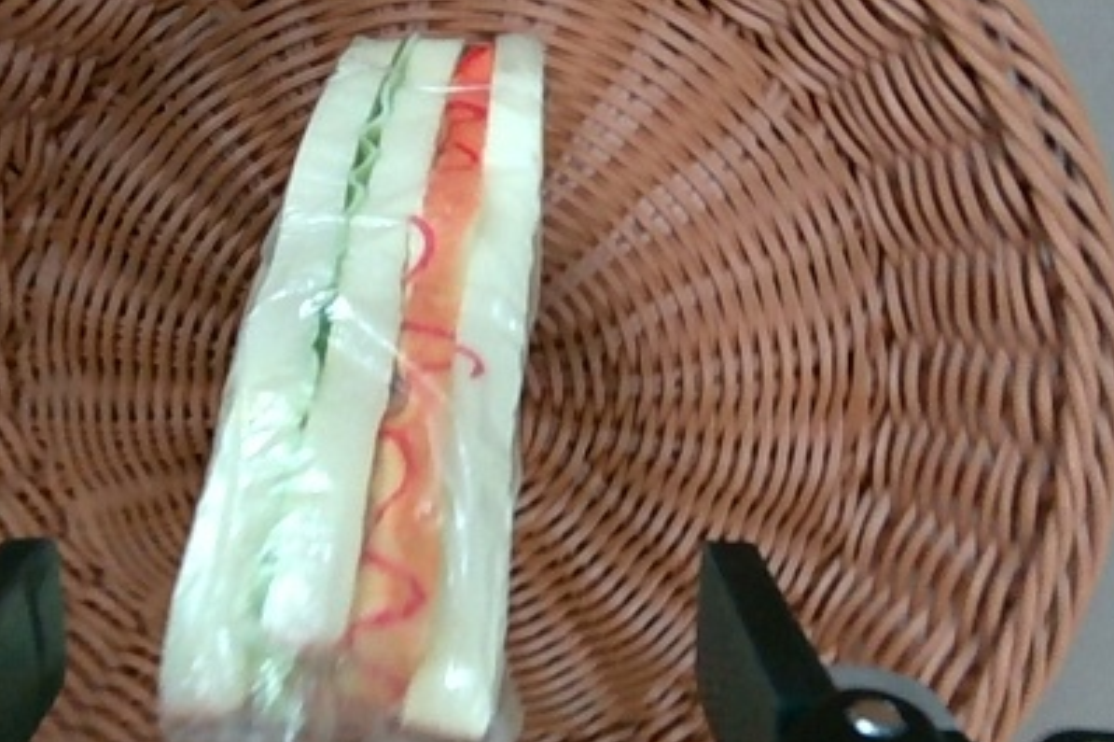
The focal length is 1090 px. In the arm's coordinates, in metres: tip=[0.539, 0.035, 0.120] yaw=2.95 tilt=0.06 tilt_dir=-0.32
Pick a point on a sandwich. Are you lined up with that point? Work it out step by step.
Sandwich: pixel (393, 365)
Going straight down, the gripper lands at: (390, 551)
Error right in the image ≈ -0.003 m
Error up in the image ≈ 0.021 m
Image right, in the arm's axes = (cos(yaw), sin(yaw)) = (cos(2.95), sin(2.95)) = (-0.982, 0.190)
Image up, in the arm's axes = (-sin(yaw), cos(yaw)) = (-0.190, -0.982)
Move = error right × image right + error up × image up = -0.003 × (-0.982, 0.190) + 0.021 × (-0.190, -0.982) = (-0.001, -0.021) m
Goal = tip + move = (0.539, 0.035) + (-0.001, -0.021) = (0.538, 0.014) m
Length of the move = √((-0.001)² + (-0.021)²) = 0.021 m
Lined up (within 0.02 m)? 0.021 ≥ 0.02, so no
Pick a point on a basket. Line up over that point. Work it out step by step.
Basket: pixel (827, 225)
Going straight down, the gripper lands at: (390, 551)
Error right in the image ≈ 0.093 m
Error up in the image ≈ 0.032 m
Image right, in the arm's axes = (cos(yaw), sin(yaw)) = (cos(2.95), sin(2.95)) = (-0.982, 0.190)
Image up, in the arm's axes = (-sin(yaw), cos(yaw)) = (-0.190, -0.982)
Move = error right × image right + error up × image up = 0.093 × (-0.982, 0.190) + 0.032 × (-0.190, -0.982) = (-0.097, -0.014) m
Goal = tip + move = (0.539, 0.035) + (-0.097, -0.014) = (0.442, 0.021) m
Length of the move = √((-0.097)² + (-0.014)²) = 0.098 m
Lined up already (within 0.02 m)? 0.098 ≥ 0.02, so no
